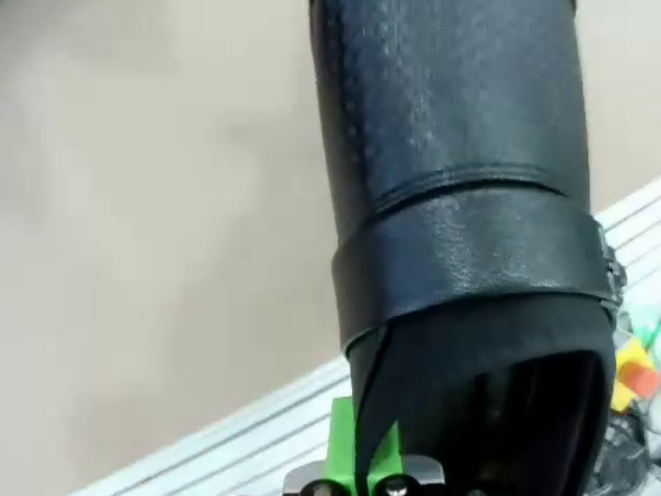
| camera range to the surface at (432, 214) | 10.2 cm |
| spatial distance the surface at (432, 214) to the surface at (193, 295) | 29.6 cm |
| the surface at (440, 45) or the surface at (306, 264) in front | the surface at (440, 45) |
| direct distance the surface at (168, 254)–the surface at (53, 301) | 10.1 cm |
